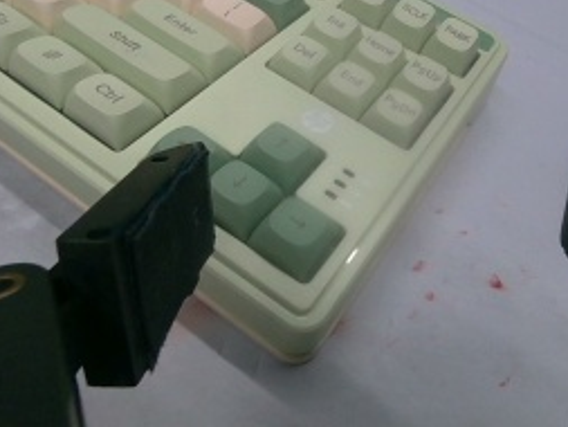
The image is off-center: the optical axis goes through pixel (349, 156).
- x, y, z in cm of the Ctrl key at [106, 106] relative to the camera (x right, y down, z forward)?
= (-6.8, -1.4, 13.7)
